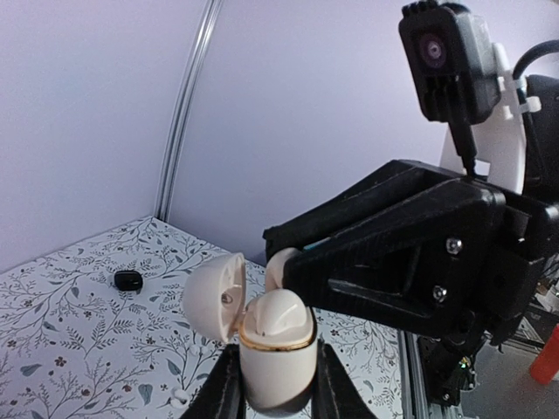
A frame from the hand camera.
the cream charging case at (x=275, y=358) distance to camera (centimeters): 6.8
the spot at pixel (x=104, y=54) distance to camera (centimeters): 45.1
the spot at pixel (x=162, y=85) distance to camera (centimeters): 64.7
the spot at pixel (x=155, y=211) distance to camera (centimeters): 81.8
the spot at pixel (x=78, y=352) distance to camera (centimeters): 31.3
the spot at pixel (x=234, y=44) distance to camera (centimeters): 68.1
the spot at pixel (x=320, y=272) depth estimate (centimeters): 9.5
